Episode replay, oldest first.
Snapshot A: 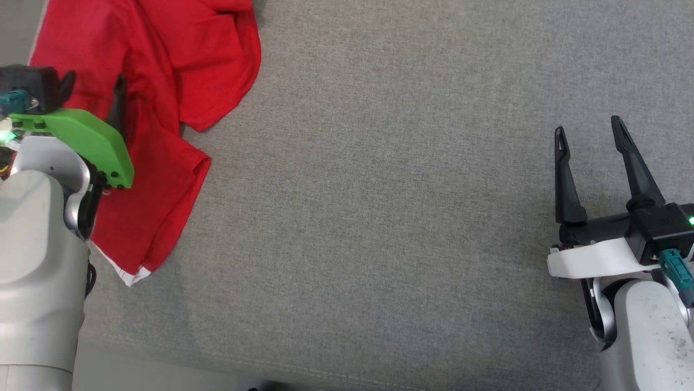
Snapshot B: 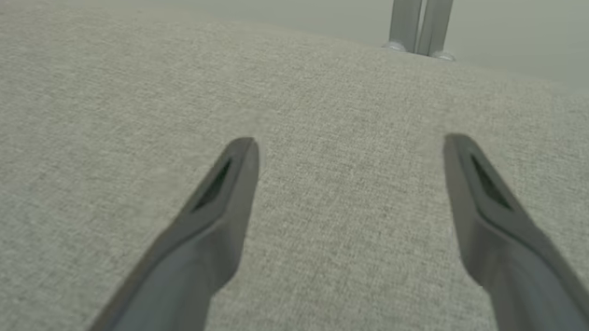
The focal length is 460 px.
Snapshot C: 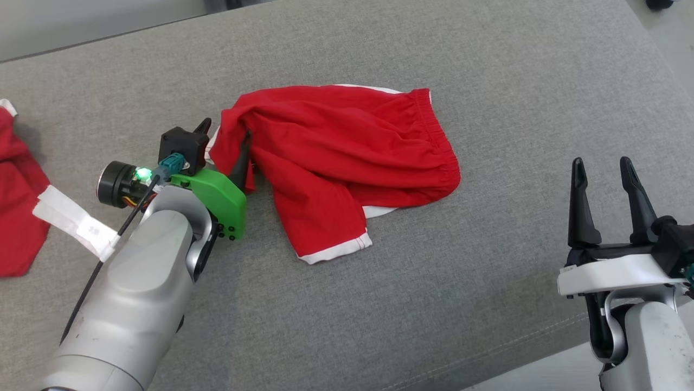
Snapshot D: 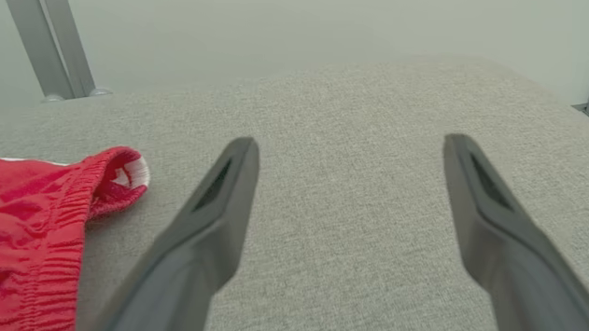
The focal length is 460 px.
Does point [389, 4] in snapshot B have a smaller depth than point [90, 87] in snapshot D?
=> Yes.
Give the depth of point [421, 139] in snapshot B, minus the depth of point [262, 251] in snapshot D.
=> -4.7 centimetres.
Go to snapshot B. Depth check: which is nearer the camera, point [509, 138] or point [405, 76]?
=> Point [509, 138].
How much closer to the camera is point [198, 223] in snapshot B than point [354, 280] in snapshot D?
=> 15.6 centimetres.
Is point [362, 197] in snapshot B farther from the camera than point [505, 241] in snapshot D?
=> Yes.
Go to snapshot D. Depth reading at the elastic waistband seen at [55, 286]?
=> About 19.0 centimetres.
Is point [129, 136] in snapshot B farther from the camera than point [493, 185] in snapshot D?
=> Yes.
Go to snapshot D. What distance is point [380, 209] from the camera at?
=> About 28.1 centimetres.
